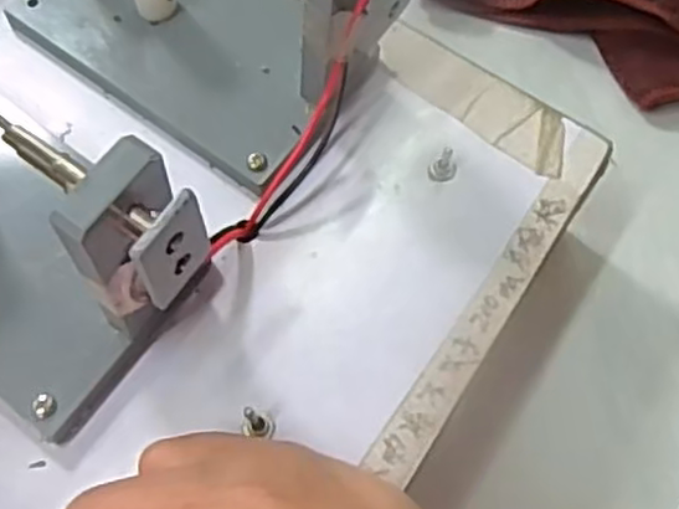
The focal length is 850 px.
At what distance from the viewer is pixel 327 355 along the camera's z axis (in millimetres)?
263

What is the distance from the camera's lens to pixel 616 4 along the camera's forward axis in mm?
367

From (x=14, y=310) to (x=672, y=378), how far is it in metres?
0.237

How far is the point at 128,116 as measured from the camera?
0.952 feet

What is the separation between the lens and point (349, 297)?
0.887 feet

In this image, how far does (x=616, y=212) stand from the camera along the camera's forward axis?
0.362m

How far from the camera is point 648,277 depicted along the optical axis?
35.3 cm

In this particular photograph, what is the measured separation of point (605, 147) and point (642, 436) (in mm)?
108

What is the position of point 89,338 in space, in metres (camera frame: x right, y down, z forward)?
(-0.072, 0.023, 0.249)

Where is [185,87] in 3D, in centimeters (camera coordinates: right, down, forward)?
(-5.4, -5.8, 28.9)

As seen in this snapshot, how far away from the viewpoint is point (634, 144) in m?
0.375

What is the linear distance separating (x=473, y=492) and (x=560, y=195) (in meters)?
0.108

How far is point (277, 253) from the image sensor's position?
0.899 ft

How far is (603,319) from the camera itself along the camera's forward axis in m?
0.345

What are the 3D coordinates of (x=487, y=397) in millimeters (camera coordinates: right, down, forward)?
(54, 50, 329)
